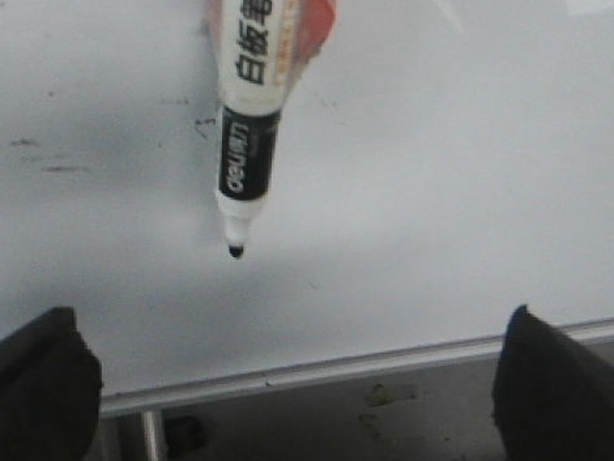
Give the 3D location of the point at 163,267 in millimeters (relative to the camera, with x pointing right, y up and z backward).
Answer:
(-53, -13, -236)

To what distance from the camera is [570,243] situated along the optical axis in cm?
23.8

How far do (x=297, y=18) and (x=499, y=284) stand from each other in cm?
16.1

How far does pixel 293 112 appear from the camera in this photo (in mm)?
183

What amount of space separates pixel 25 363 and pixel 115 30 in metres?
0.099

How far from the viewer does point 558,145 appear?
198 mm

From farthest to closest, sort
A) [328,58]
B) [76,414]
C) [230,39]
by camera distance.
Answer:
[328,58]
[230,39]
[76,414]

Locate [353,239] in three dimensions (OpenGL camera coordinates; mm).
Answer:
(17, -3, -230)

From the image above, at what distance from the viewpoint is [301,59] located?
0.487 feet

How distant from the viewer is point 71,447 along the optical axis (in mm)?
98

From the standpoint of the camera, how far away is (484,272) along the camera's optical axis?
251mm

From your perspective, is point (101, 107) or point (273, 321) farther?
point (273, 321)

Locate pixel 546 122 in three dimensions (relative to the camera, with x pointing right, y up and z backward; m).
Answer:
(0.071, 0.032, -0.191)

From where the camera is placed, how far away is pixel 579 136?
0.196 m

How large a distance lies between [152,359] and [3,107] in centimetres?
14.7

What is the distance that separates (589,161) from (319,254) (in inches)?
3.76

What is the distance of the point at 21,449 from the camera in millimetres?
84

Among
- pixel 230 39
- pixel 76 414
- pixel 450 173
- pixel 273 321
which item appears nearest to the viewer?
pixel 76 414

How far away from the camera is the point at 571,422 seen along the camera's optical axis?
0.090 meters

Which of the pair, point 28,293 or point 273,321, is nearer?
point 28,293

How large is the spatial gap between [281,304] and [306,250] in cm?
3.8

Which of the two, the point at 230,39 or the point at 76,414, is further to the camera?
the point at 230,39

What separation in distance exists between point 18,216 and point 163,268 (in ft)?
0.174
